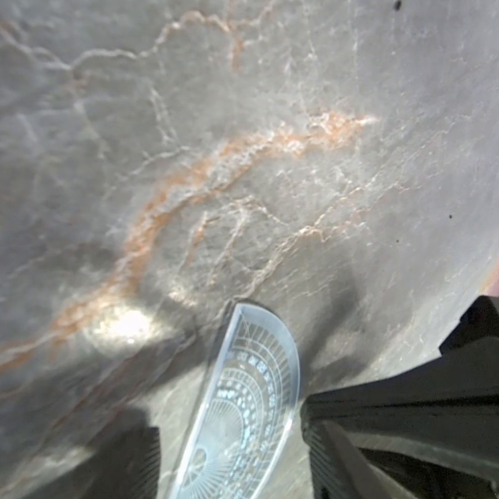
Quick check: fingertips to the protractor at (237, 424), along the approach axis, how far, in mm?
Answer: 21
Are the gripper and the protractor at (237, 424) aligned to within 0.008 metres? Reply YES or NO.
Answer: NO.
